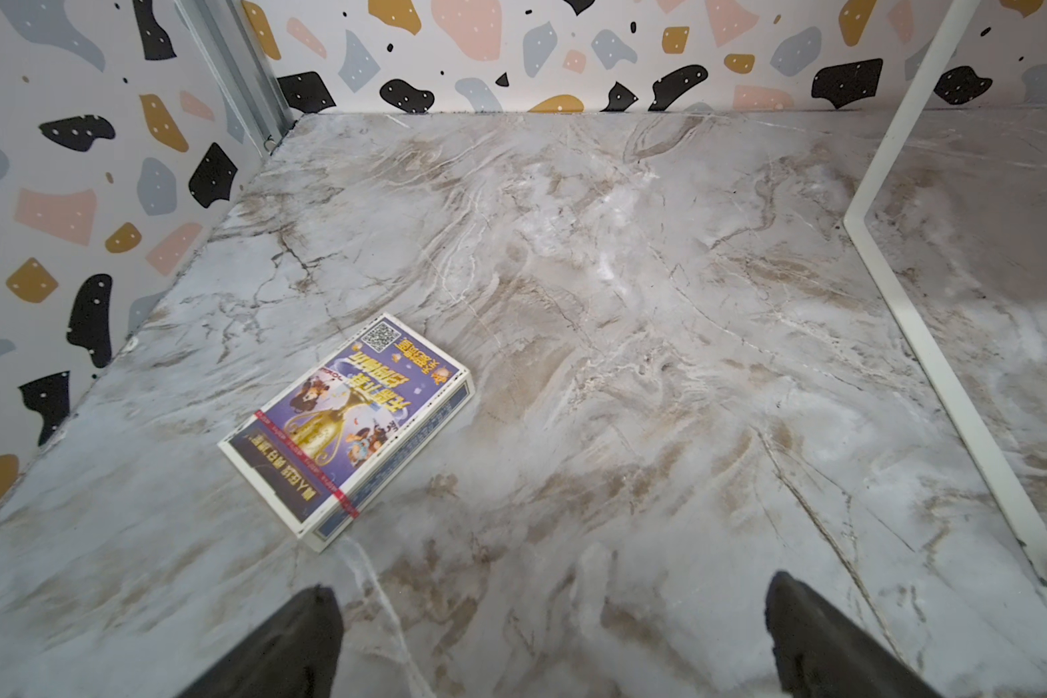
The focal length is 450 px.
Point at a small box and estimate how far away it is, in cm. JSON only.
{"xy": [337, 434], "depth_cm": 18.2}
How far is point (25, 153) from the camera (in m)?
0.262
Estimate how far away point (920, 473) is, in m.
0.186
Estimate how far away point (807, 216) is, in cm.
29.3
